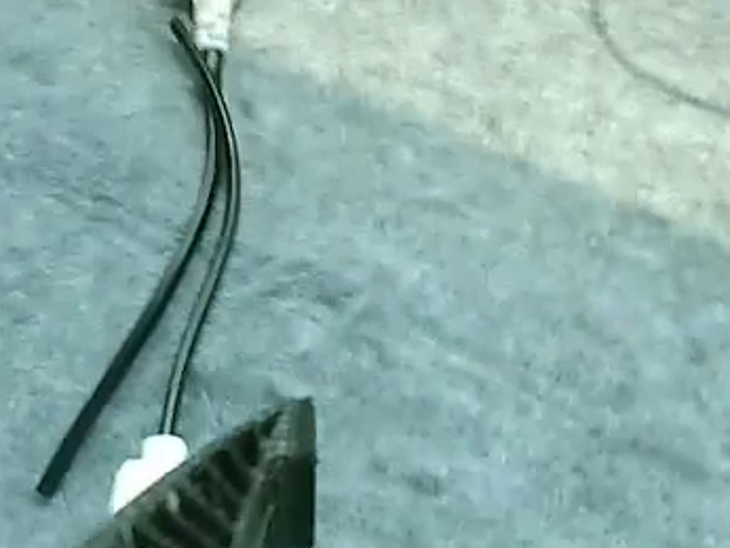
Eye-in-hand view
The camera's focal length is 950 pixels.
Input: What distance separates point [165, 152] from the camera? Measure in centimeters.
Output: Roughly 27.0 cm
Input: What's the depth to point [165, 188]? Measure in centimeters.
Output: Roughly 26.5 cm
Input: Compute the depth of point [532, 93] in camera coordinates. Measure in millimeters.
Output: Roughly 277 mm
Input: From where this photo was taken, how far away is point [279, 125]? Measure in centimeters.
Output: Roughly 27.2 cm
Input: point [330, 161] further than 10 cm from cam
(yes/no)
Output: Yes
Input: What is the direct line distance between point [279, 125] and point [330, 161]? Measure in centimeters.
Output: Roughly 1.9 cm
